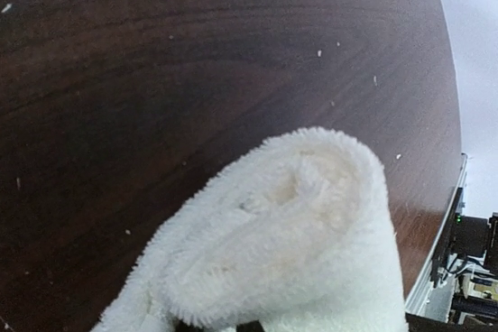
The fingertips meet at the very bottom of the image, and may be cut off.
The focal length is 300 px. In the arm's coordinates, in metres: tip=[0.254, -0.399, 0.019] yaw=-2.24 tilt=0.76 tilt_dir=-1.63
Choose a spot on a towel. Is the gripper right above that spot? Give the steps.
Towel: at (284, 244)
Where the gripper would land: (201, 311)
Gap right in the picture: about 0.000 m
Gap up in the picture: about 0.034 m
Picture right, in the arm's axes = (cos(yaw), sin(yaw)) = (cos(-2.24), sin(-2.24)) = (-0.620, -0.784)
Picture up, in the arm's axes = (-sin(yaw), cos(yaw)) = (0.784, -0.620)
Move = gap right * picture right + gap up * picture up = 0.000 * (-0.620, -0.784) + 0.034 * (0.784, -0.620) = (0.027, -0.021) m
Goal = tip + move = (0.254, -0.399) + (0.027, -0.021) = (0.281, -0.420) m
Distance to move = sqrt(0.027^2 + (-0.021)^2) = 0.034 m
Lined up (within 0.02 m)? 0.034 >= 0.02, so no
